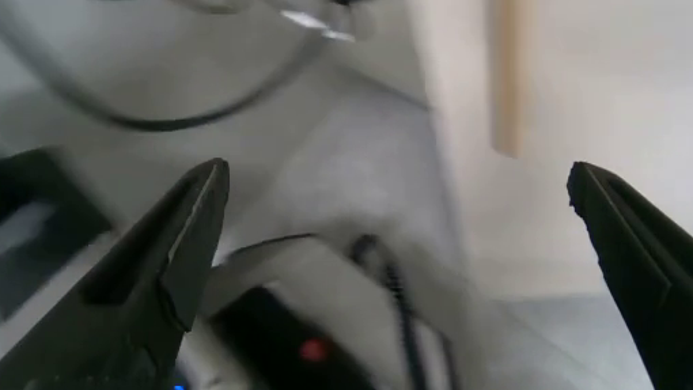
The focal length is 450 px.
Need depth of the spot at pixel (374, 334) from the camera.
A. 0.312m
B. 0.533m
B. 0.533m
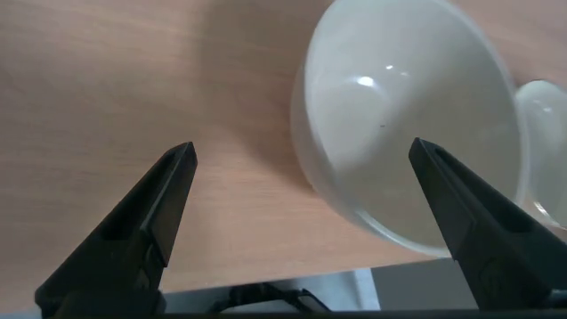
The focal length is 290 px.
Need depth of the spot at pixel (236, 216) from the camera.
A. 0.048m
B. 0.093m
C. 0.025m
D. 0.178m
D. 0.178m
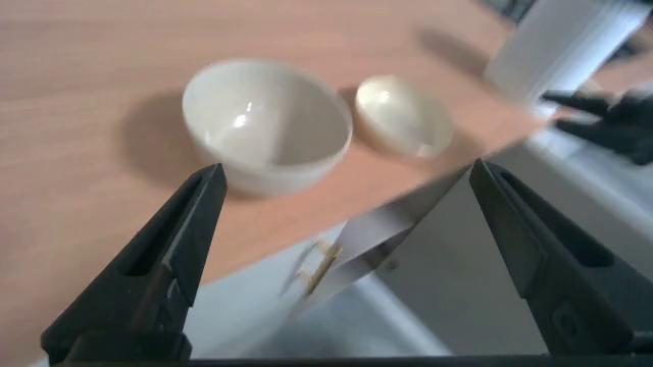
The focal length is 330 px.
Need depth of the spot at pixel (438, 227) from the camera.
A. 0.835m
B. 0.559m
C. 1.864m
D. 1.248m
A. 0.835m
